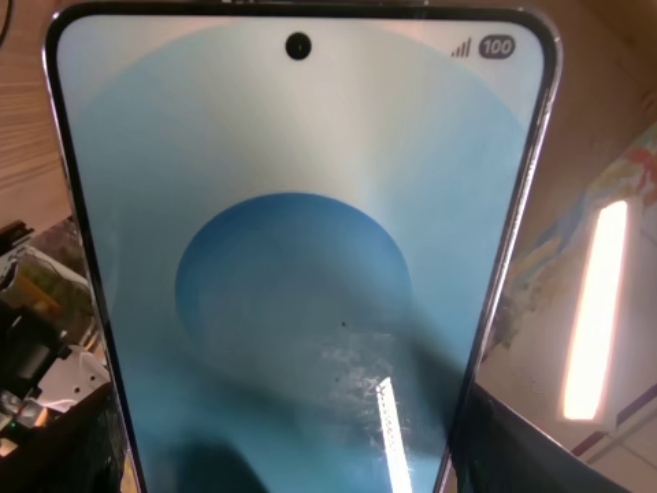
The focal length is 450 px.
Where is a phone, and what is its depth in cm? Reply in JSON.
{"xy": [301, 138], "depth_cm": 6.9}
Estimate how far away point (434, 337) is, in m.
0.082
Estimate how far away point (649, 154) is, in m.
2.205
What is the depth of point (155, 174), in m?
0.072
